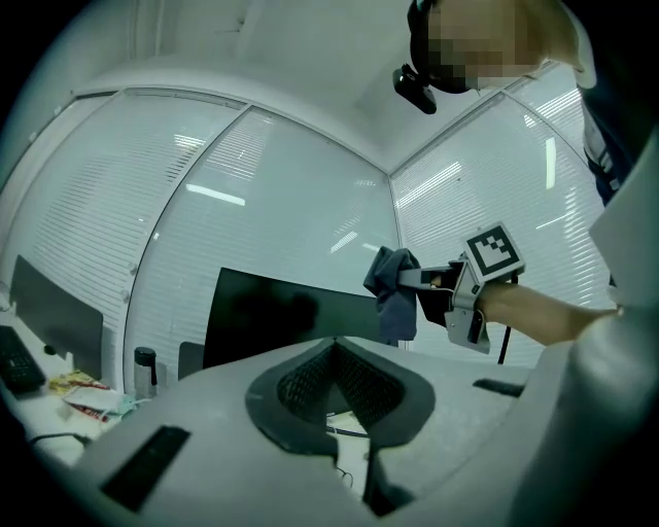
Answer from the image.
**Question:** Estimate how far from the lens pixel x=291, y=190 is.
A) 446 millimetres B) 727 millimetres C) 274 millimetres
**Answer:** B) 727 millimetres

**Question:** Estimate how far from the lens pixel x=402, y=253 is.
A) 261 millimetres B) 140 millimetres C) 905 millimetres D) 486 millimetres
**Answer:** A) 261 millimetres

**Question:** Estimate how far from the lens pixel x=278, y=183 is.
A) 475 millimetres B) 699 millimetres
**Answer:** B) 699 millimetres

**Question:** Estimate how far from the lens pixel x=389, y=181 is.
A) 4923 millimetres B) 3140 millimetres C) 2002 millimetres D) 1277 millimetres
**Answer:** D) 1277 millimetres

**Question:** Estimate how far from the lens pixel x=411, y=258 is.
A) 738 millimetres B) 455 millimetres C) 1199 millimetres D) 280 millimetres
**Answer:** D) 280 millimetres

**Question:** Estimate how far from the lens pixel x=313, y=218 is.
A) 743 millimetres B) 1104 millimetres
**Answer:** A) 743 millimetres

